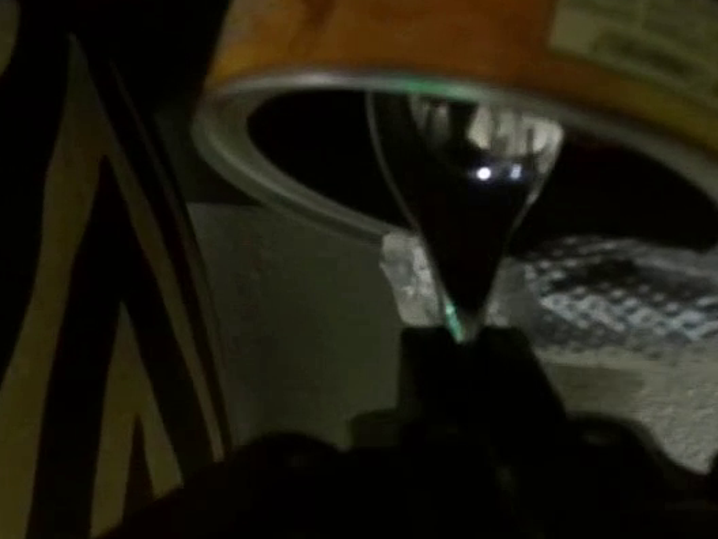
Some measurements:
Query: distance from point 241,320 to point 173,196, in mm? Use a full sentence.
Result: The segment joining point 241,320 and point 173,196 has a length of 140 millimetres.
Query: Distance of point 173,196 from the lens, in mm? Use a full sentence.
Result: The depth at point 173,196 is 318 millimetres.
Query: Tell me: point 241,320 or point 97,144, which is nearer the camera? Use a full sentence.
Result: Weighing point 241,320 against point 97,144 for camera distance, the nearer is point 97,144.
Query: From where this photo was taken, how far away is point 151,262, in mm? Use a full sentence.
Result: From the look of it, point 151,262 is 277 millimetres from the camera.
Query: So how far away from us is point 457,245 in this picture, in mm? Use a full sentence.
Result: From the look of it, point 457,245 is 149 millimetres from the camera.
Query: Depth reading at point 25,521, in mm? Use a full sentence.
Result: The range from the camera to point 25,521 is 211 millimetres.
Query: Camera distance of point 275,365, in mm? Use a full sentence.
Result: From the look of it, point 275,365 is 430 millimetres from the camera.
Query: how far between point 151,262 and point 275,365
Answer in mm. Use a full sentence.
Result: The distance of point 151,262 from point 275,365 is about 160 millimetres.
